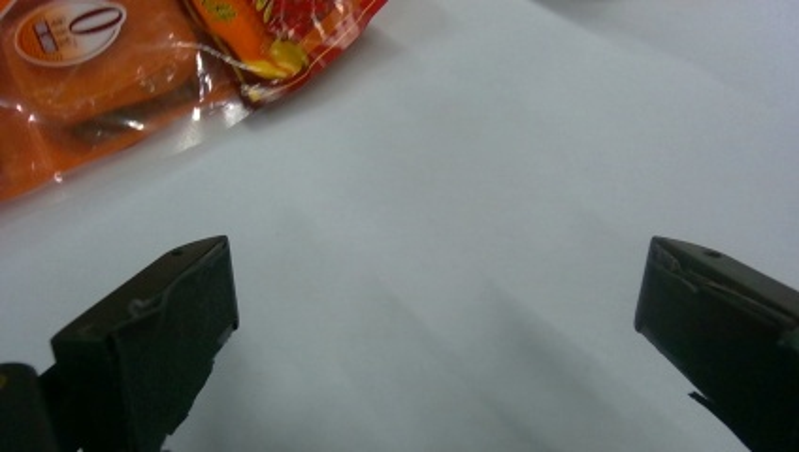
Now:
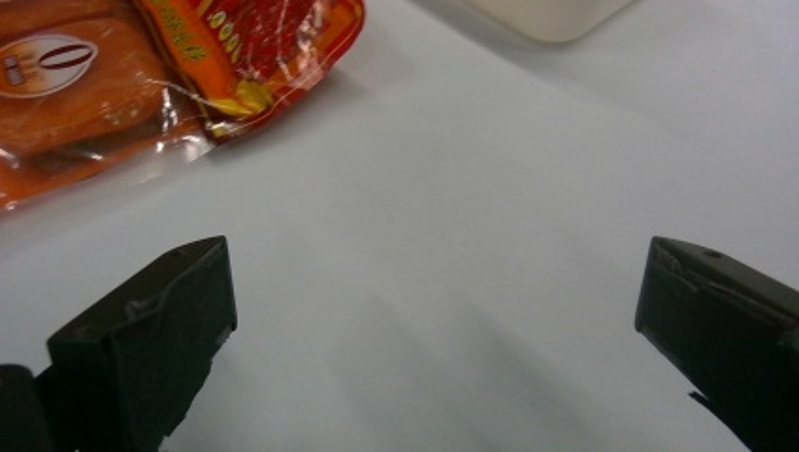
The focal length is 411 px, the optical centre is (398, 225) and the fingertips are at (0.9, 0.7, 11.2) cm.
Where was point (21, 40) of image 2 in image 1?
[49, 4]
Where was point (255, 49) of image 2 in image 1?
[287, 6]
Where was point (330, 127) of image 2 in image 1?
[367, 88]
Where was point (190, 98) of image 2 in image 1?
[223, 61]
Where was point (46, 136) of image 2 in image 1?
[84, 105]
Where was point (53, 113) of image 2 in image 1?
[89, 82]
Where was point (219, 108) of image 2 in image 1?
[253, 71]
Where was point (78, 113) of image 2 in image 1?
[113, 81]
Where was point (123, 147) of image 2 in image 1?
[161, 114]
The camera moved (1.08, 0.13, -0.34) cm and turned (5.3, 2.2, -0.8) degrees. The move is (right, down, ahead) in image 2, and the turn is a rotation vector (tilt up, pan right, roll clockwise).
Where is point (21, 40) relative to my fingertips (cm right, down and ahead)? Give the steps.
Same point in image 1: (49, 4)
Lens distortion: small
Corrected for the turn = (49, 4) rotated by (-5.3, -2.2, 0.8) degrees = (41, 40)
Parallax in x = 41 - 21 = 20 px
Pixels from centre = 41 - 398 = -357 px
Depth = (focal length * move right - pixels from centre * move ahead) / parallax = (411 * 1.08 - (-357) * (-0.34)) / 20 = (443.88 - 121.38) / 20 = 322.5 / 20 = 16.1 cm
Right of the camera = (x - centre x) * depth / focal length = (21 - 398) * 16.1 / 411 = -14.8 cm
Down from the camera = (y - centre y) * depth / focal length = (40 - 225) * 16.1 / 411 = -7.2 cm
Offset = (right, down, depth) - fingertips = (-14.8, -7.2, 16.1) - (0.9, 0.7, 11.2) = (-15.7, -7.9, 4.9) cm
Between the fingers? no
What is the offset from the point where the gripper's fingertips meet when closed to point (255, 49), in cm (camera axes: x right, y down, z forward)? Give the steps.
Same point in image 1: (287, 6)
Lens distortion: small
Corrected for the turn = (287, 6) rotated by (-5.3, -2.2, 0.8) degrees = (278, 49)
Parallax in x = 278 - 255 = 23 px
Pixels from centre = 278 - 398 = -120 px
Depth = (focal length * move right - pixels from centre * move ahead) / parallax = (411 * 1.08 - (-120) * (-0.34)) / 23 = (443.88 - 40.8) / 23 = 403.08 / 23 = 17.5 cm
Right of the camera = (x - centre x) * depth / focal length = (255 - 398) * 17.5 / 411 = -6.1 cm
Down from the camera = (y - centre y) * depth / focal length = (49 - 225) * 17.5 / 411 = -7.5 cm
Offset = (right, down, depth) - fingertips = (-6.1, -7.5, 17.5) - (0.9, 0.7, 11.2) = (-7.0, -8.2, 6.3) cm
Between the fingers? no
